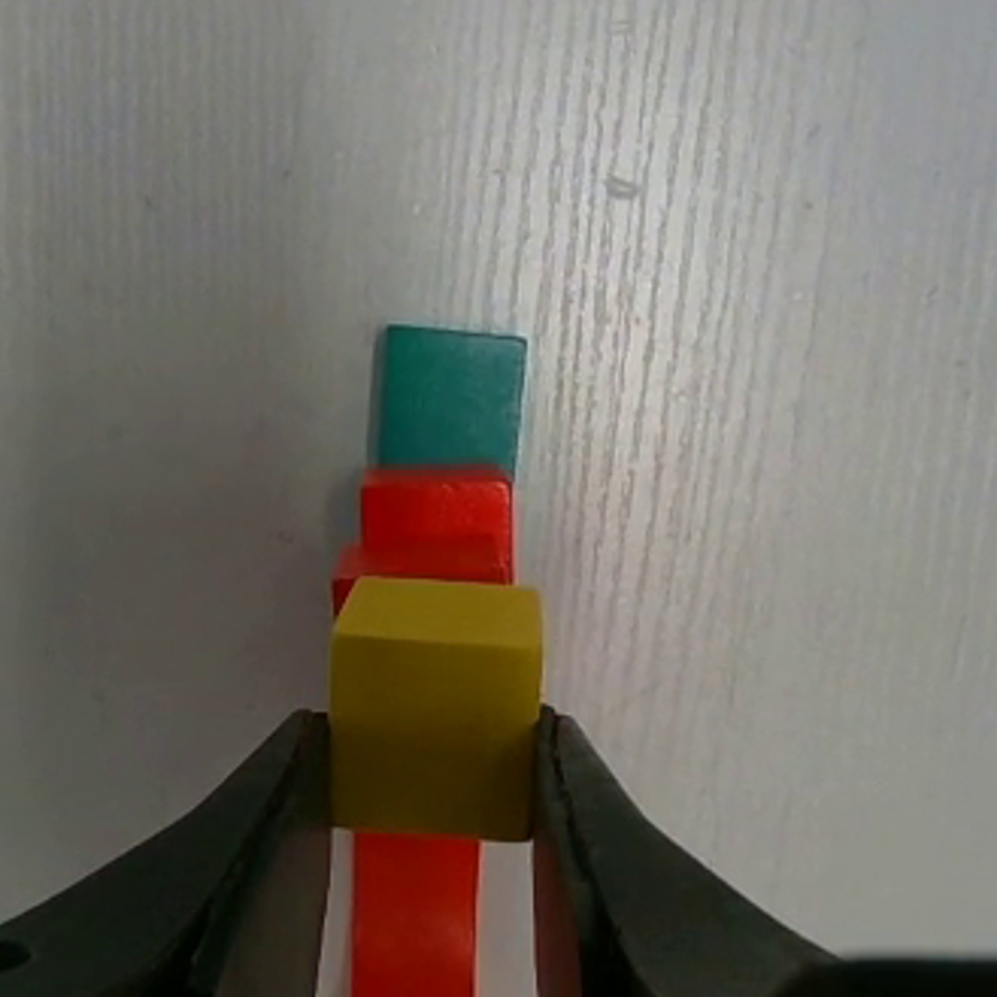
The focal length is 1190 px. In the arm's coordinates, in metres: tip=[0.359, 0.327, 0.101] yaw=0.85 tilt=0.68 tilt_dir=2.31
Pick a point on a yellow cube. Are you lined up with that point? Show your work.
Yellow cube: pixel (434, 659)
Where the gripper would land, going straight down: (435, 741)
Offset right in the picture ~ -0.001 m
Offset up in the picture ~ 0.013 m
Picture right, in the arm's axes = (cos(yaw), sin(yaw)) = (cos(0.85), sin(0.85)) = (0.660, 0.751)
Picture up, in the arm's axes = (-sin(yaw), cos(yaw)) = (-0.751, 0.660)
Move = offset right * picture right + offset up * picture up = -0.001 * (0.660, 0.751) + 0.013 * (-0.751, 0.660) = (-0.010, 0.008) m
Goal = tip + move = (0.359, 0.327) + (-0.010, 0.008) = (0.349, 0.335) m
Distance to move = sqrt((-0.010)**2 + 0.008**2) = 0.013 m
Lined up (within 0.02 m)? 0.013 < 0.02, so yes
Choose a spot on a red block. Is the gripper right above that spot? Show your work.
Red block: pixel (413, 507)
Where the gripper would land, going straight down: (435, 741)
Offset right in the picture ~ -0.001 m
Offset up in the picture ~ 0.023 m
Picture right, in the arm's axes = (cos(yaw), sin(yaw)) = (cos(0.85), sin(0.85)) = (0.660, 0.751)
Picture up, in the arm's axes = (-sin(yaw), cos(yaw)) = (-0.751, 0.660)
Move = offset right * picture right + offset up * picture up = -0.001 * (0.660, 0.751) + 0.023 * (-0.751, 0.660) = (-0.018, 0.014) m
Goal = tip + move = (0.359, 0.327) + (-0.018, 0.014) = (0.341, 0.341) m
Distance to move = sqrt((-0.018)**2 + 0.014**2) = 0.023 m
Lined up (within 0.02 m)? 0.023 >= 0.02, so no
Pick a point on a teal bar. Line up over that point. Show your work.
Teal bar: pixel (446, 386)
Where the gripper would land, going straight down: (435, 741)
Offset right in the picture ~ 0.006 m
Offset up in the picture ~ 0.042 m
Picture right, in the arm's axes = (cos(yaw), sin(yaw)) = (cos(0.85), sin(0.85)) = (0.660, 0.751)
Picture up, in the arm's axes = (-sin(yaw), cos(yaw)) = (-0.751, 0.660)
Move = offset right * picture right + offset up * picture up = 0.006 * (0.660, 0.751) + 0.042 * (-0.751, 0.660) = (-0.028, 0.032) m
Goal = tip + move = (0.359, 0.327) + (-0.028, 0.032) = (0.331, 0.359) m
Distance to move = sqrt((-0.028)**2 + 0.032**2) = 0.043 m
Lined up before the move (within 0.02 m)? 0.043 >= 0.02, so no
